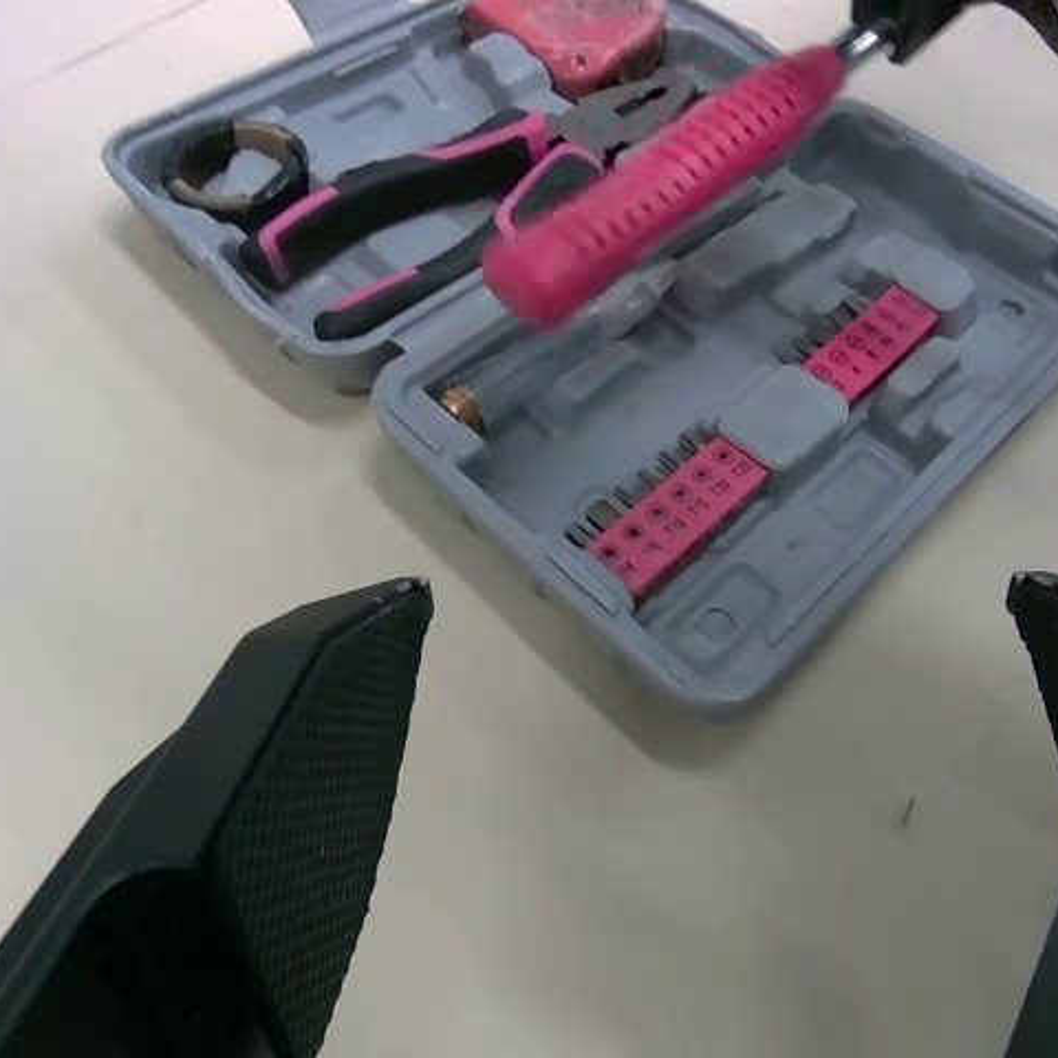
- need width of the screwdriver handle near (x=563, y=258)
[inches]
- 0.7 in.
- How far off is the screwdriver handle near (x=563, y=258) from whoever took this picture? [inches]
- 6.9 in.
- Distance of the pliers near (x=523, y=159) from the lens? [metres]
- 0.269 m.
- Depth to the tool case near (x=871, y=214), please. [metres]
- 0.270 m.
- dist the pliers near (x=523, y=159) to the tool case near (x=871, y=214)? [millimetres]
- 110 mm.
